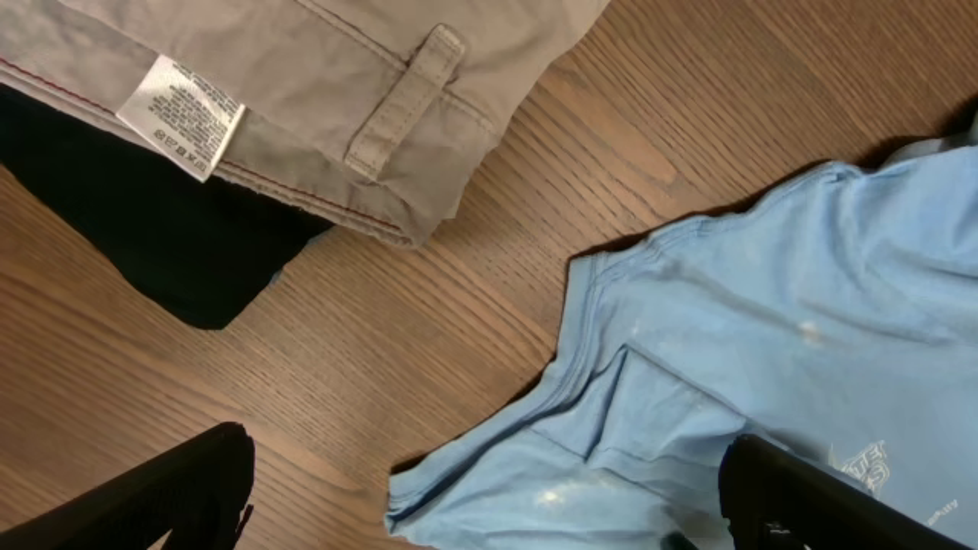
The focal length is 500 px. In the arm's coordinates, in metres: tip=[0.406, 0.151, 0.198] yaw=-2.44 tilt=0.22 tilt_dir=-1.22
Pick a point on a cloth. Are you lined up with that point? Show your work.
Cloth: pixel (775, 326)
Spot straight below the gripper: (464, 247)
Offset right in the picture ≈ 0.199 m
Offset up in the picture ≈ -0.051 m
Picture right, in the arm's axes = (cos(yaw), sin(yaw)) = (cos(-2.44), sin(-2.44)) = (-0.764, -0.645)
Picture up, in the arm's axes = (-sin(yaw), cos(yaw)) = (0.645, -0.764)
Move = offset right × picture right + offset up × picture up = 0.199 × (-0.764, -0.645) + (-0.051) × (0.645, -0.764) = (-0.185, -0.089) m
Goal = tip + move = (0.406, 0.151) + (-0.185, -0.089) = (0.221, 0.062) m
Distance to move = √((-0.185)² + (-0.089)²) = 0.205 m
Lined up (within 0.02 m)? 0.205 ≥ 0.02, so no
